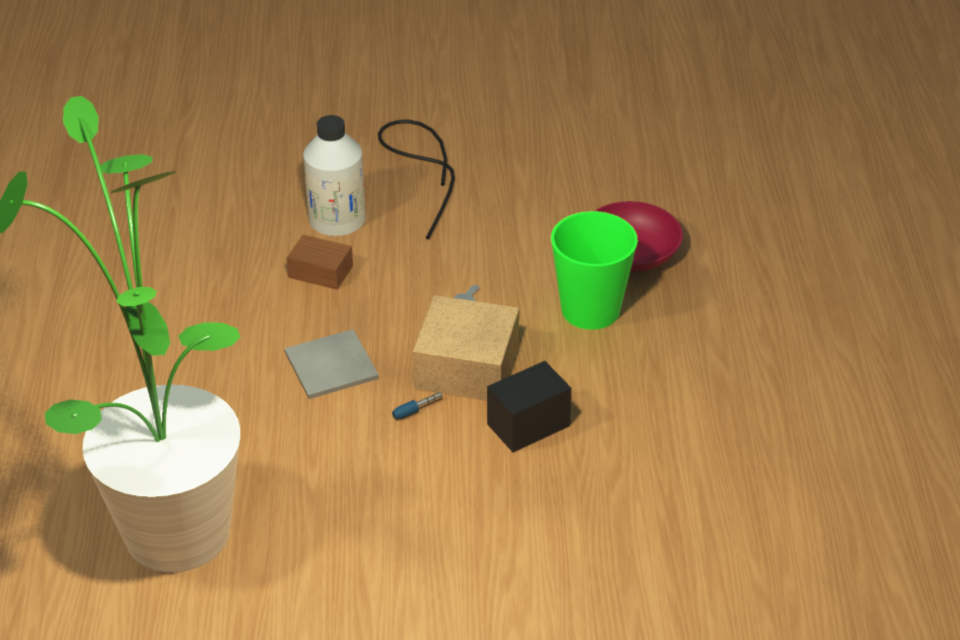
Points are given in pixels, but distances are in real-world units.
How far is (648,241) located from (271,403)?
464mm

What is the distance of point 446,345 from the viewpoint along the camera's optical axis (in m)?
1.791

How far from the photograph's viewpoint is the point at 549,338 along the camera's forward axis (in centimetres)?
187.6

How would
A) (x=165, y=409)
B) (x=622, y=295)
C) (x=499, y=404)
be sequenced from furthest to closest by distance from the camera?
(x=622, y=295) > (x=499, y=404) > (x=165, y=409)

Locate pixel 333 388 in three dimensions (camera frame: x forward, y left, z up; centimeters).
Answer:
(181.4, 14.7, -6.9)

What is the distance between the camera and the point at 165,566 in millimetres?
1635

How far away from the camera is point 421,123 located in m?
2.152

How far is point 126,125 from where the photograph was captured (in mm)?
2159

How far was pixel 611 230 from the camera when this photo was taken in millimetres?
1879

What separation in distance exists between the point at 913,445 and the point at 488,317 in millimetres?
435

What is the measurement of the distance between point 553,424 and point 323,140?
1.374ft

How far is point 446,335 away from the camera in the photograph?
180.2 centimetres

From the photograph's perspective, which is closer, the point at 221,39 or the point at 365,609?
the point at 365,609

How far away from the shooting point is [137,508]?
5.129 feet

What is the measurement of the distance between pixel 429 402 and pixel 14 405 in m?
0.414

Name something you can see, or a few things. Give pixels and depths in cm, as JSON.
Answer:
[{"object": "bottle", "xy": [334, 179], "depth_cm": 195.1}, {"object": "block", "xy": [528, 406], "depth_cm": 172.7}]

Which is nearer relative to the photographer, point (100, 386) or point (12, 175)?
point (100, 386)

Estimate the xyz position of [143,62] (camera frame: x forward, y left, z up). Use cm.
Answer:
(225.9, 41.9, 32.1)
